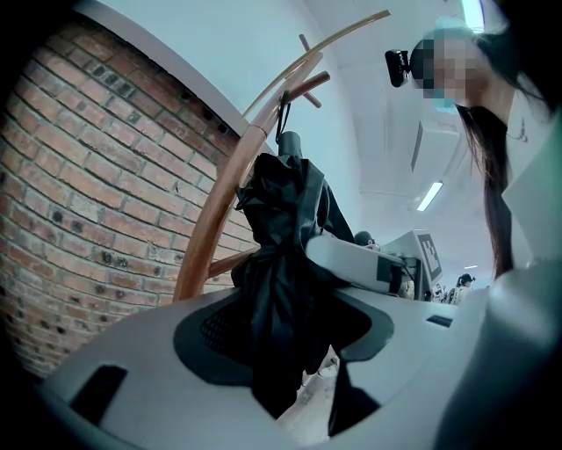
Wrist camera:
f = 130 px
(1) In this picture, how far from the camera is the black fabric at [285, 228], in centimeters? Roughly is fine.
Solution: 10 cm
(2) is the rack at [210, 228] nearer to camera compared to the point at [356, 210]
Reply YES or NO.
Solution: YES
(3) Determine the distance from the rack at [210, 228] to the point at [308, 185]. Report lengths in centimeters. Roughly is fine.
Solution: 11 cm
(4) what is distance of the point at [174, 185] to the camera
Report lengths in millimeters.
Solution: 355 mm
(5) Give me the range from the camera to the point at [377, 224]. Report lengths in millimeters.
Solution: 3123 mm
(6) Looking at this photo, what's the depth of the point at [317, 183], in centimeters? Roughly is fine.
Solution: 11 cm
